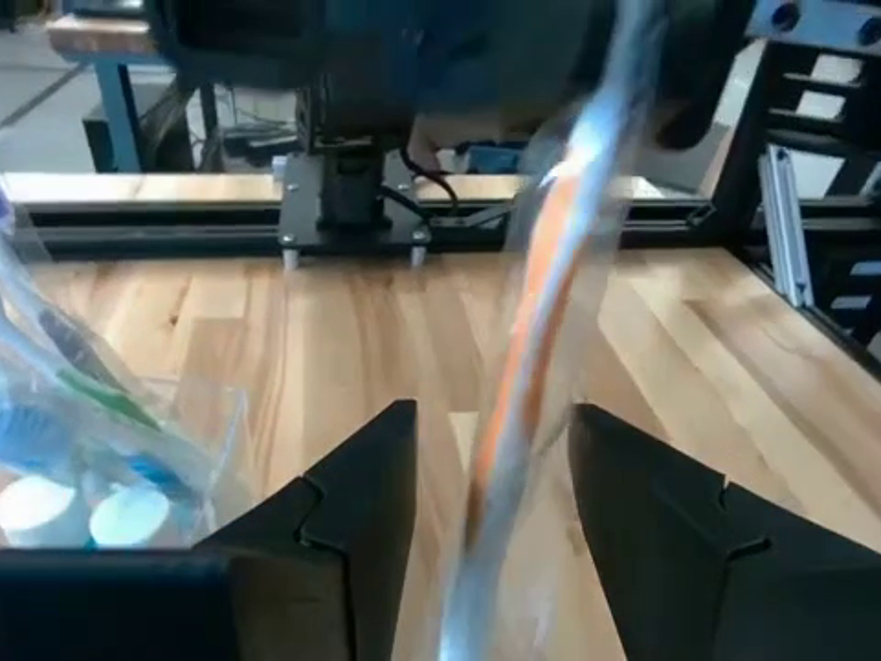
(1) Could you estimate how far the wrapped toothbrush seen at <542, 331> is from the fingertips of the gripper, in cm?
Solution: 3.3
